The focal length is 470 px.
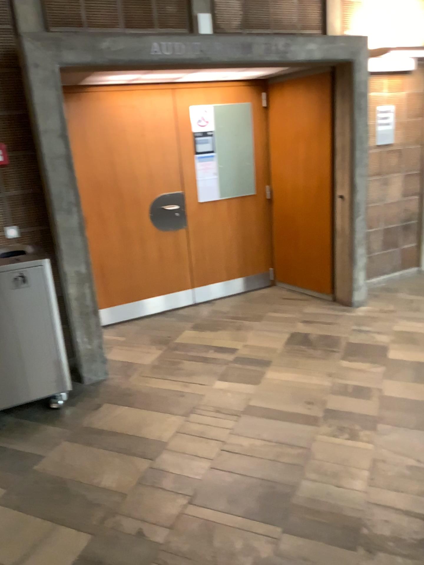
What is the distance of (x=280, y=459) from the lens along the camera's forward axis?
2.36 metres

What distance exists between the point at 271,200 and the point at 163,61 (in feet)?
6.75

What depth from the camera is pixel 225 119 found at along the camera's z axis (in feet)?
14.6

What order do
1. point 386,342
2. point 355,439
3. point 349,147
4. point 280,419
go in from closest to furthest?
point 355,439, point 280,419, point 386,342, point 349,147

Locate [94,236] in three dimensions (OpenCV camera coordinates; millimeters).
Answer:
(-1035, -358, 4152)

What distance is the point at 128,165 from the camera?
4129 millimetres

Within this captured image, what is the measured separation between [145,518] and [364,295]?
3083mm

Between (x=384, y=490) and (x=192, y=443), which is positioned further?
(x=192, y=443)

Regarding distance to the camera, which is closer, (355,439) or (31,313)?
(355,439)

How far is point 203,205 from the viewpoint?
4547 millimetres

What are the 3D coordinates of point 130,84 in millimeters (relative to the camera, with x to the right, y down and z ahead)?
(-682, -1626, 3934)

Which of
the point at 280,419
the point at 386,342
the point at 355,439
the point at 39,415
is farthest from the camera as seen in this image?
the point at 386,342

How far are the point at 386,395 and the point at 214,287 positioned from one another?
2.33 m

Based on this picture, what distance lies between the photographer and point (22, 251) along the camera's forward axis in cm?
324

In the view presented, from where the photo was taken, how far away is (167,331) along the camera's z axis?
4121 mm

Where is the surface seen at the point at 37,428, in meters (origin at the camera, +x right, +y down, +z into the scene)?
(-1.05, 0.92, 2.81)

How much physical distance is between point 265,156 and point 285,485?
11.0ft

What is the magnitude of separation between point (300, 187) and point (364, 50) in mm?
1244

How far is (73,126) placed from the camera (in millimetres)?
3797

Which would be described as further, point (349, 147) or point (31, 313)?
point (349, 147)

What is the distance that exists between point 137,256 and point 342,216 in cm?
191

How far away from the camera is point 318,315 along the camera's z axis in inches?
164

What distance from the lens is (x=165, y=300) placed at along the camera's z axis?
4602mm
